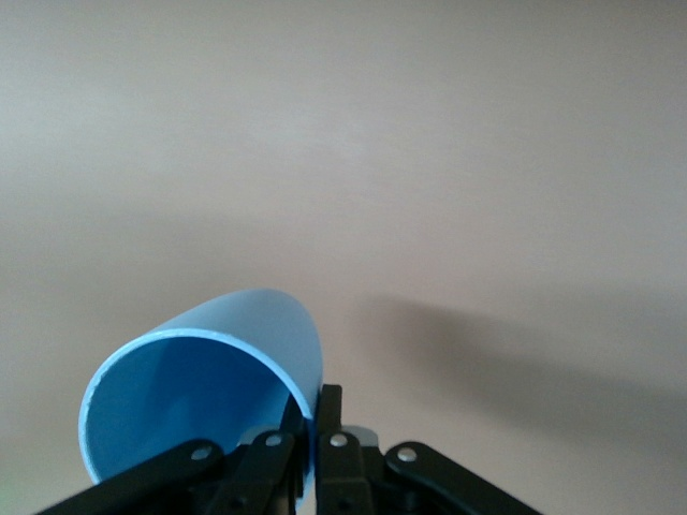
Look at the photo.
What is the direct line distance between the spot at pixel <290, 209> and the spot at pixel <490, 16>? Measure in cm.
Approximately 22.6 cm
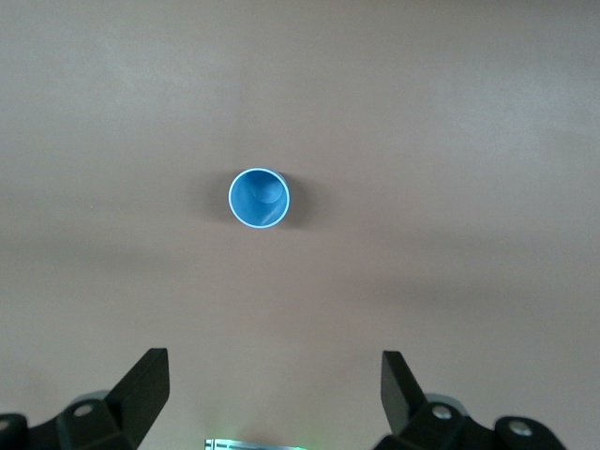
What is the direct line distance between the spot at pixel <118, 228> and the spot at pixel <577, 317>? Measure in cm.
Approximately 78.1 cm
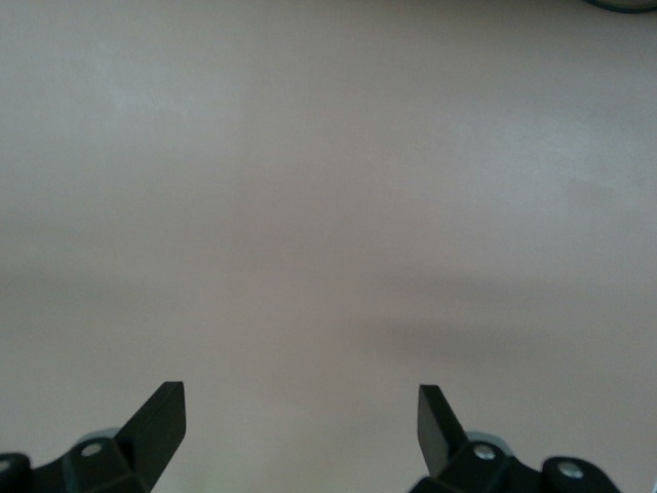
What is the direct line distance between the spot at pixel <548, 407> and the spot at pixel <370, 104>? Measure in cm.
Approximately 54.6 cm
